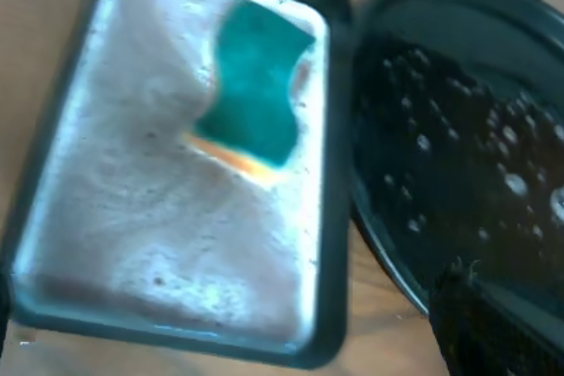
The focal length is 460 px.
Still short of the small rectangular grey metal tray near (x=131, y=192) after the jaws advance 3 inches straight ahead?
Yes

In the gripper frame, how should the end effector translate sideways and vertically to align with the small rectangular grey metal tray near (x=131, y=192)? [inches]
2.1 inches to the left, 3.5 inches down

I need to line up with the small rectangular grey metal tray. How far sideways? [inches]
2.1 inches to the left

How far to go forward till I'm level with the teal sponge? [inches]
8.5 inches

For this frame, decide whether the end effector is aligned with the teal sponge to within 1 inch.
No

